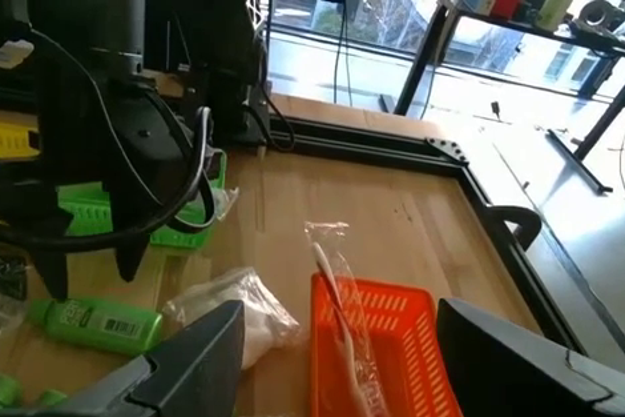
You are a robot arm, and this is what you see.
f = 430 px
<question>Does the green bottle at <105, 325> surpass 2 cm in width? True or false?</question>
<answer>True.</answer>
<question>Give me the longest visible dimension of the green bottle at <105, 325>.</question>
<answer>Around 10.2 cm.</answer>
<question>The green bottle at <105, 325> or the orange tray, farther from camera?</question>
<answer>The orange tray.</answer>
